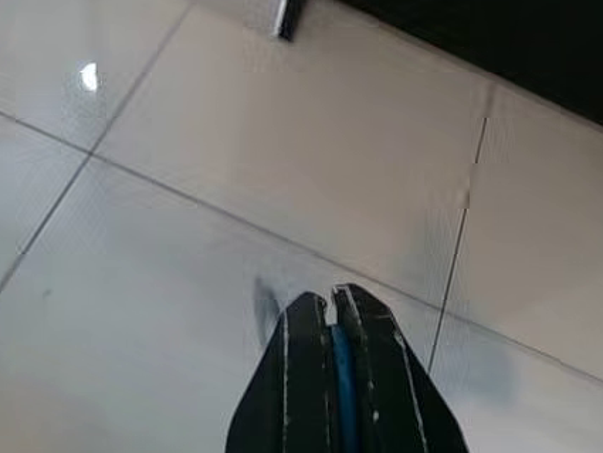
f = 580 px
What distance is the spot at pixel <40, 127> from the camera at?
about 86.5 cm
How far from the camera would you say the spot at pixel <441, 213> is?
about 96.1 cm
Which is closer to the camera if you compare the spot at pixel <31, 0> and the spot at pixel <57, 281>?
the spot at pixel <57, 281>
Is the spot at pixel <457, 291> more distant from the camera than 200 cm? True or false?
false
Where along the depth axis is the spot at pixel <298, 237>, counting from the camera?
about 88.4 cm
Please determine how far apart the spot at pixel <298, 237> and the spot at pixel <31, 0> are.
about 59.6 cm
What's the z-distance of the spot at pixel <108, 188> from the camera?
about 85.2 cm
